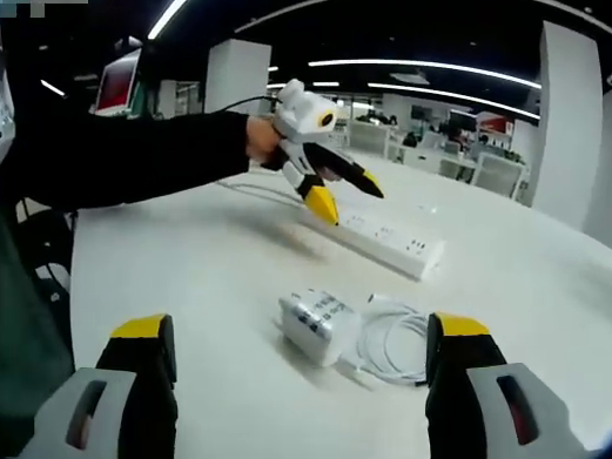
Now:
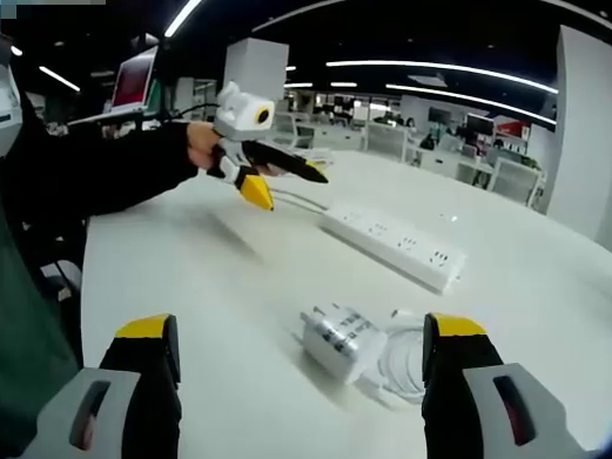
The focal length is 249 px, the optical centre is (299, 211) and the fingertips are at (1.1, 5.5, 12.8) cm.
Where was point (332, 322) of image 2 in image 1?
[307, 304]
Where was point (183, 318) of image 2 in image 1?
[176, 316]
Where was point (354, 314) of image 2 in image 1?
[328, 297]
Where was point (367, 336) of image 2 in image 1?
[341, 317]
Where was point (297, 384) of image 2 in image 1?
[278, 368]
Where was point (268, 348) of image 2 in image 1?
[249, 333]
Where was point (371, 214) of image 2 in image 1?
[349, 207]
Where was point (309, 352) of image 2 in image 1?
[288, 336]
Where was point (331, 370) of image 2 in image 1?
[309, 352]
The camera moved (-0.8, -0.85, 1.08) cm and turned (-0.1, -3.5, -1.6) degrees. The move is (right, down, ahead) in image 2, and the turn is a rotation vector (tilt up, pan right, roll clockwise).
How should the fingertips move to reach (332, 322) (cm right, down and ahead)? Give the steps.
Same point in image 1: (307, 304)
Lens distortion: too large to triangulate
Estimated depth ≈ 14.6 cm
Right of the camera ≈ 2.1 cm
Down from the camera ≈ 7.1 cm
From the fingertips = (right, down, depth) - fingertips = (2.1, 7.1, 14.6) - (1.1, 5.5, 12.8) = (1.0, 1.6, 1.8) cm
Between the fingers? no
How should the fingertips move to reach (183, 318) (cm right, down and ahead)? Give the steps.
Same point in image 1: (176, 316)
Lens distortion: too large to triangulate
Estimated depth ≈ 16.9 cm
Right of the camera ≈ -9.2 cm
Down from the camera ≈ 8.6 cm
From the fingertips = (right, down, depth) - fingertips = (-9.2, 8.6, 16.9) - (1.1, 5.5, 12.8) = (-10.3, 3.1, 4.1) cm
Between the fingers? no
